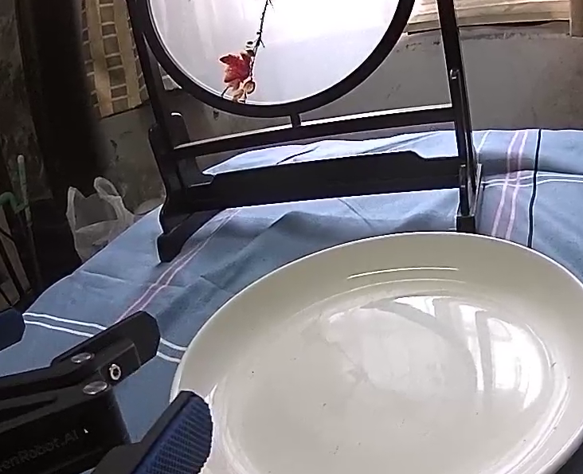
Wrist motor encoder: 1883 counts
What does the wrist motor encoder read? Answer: 1883 counts
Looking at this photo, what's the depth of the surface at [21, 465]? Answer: 10.8cm
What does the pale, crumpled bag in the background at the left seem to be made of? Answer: It seems to be made of thin plastic.
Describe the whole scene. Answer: A shiny white plate sits on a blue cloth with white and pink stripes. Behind it is a dark stand with a round, pale panel decorated with a thin stem and a red leaf or flower shape. Part of a black gripper shows at the lower left, and a grey wall and a plastic bag are in the background.
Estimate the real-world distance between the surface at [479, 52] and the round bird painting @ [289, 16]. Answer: 72.7cm
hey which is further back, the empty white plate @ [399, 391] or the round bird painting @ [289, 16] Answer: The round bird painting
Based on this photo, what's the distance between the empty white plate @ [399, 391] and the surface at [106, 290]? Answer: 36.1cm
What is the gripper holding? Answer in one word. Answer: Nothing
